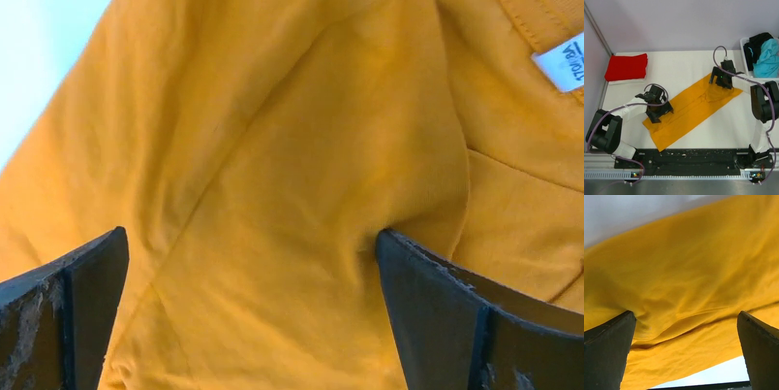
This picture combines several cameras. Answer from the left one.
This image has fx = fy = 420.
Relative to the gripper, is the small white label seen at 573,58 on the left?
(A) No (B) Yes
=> A
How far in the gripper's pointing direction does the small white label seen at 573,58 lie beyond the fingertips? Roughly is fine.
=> 0.02 m
